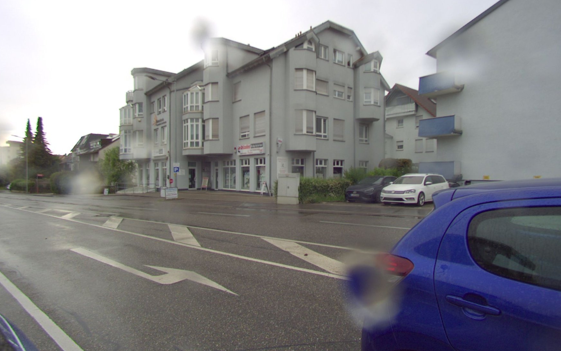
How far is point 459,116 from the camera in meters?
19.9

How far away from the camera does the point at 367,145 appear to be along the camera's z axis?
94.8 feet

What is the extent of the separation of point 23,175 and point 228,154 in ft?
257

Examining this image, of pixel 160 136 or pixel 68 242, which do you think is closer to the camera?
pixel 68 242

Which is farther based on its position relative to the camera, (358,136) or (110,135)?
(110,135)

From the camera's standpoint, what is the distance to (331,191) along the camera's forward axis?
60.8 feet

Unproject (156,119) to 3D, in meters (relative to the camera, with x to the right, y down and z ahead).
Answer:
(-12.14, -5.32, 30.93)

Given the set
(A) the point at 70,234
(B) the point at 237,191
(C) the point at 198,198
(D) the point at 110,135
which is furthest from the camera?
(D) the point at 110,135

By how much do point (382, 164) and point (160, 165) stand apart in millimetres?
20067

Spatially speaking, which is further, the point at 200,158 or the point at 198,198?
the point at 200,158

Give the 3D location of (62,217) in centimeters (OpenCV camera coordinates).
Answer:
(-897, 169, 1281)

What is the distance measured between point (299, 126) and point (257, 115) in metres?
3.38

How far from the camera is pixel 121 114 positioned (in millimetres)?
34108

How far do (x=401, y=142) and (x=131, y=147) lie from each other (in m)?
31.7

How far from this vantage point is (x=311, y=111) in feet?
74.3

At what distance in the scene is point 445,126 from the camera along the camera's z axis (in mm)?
19520

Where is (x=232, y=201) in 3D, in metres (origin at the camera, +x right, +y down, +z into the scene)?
(-2.92, 1.55, 19.39)

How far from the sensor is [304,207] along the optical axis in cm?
1664

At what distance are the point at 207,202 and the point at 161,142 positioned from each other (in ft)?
43.4

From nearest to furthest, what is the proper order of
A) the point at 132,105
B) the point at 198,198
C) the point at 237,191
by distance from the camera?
the point at 198,198, the point at 237,191, the point at 132,105

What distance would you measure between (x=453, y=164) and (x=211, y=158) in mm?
19011

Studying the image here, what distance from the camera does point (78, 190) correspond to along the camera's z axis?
36.6 m

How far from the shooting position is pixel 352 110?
27.4 m
